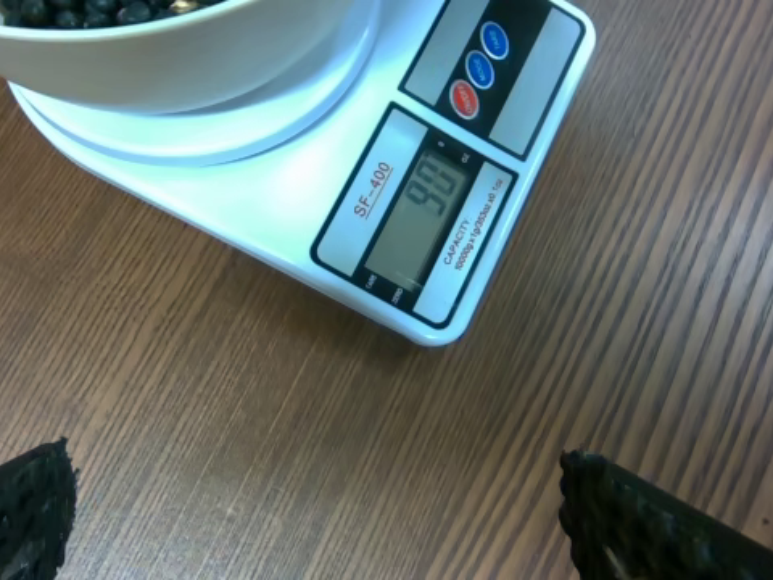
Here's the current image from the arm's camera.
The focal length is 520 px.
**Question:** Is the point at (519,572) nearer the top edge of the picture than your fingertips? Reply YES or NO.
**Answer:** NO

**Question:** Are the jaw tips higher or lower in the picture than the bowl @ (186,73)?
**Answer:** Lower

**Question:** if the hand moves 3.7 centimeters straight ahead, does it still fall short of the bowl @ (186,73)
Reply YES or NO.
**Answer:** YES

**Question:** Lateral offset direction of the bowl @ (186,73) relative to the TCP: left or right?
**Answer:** Left

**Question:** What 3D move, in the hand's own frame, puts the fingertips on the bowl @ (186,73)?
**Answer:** 3.4 centimeters left, 6.4 centimeters up, 6.5 centimeters forward

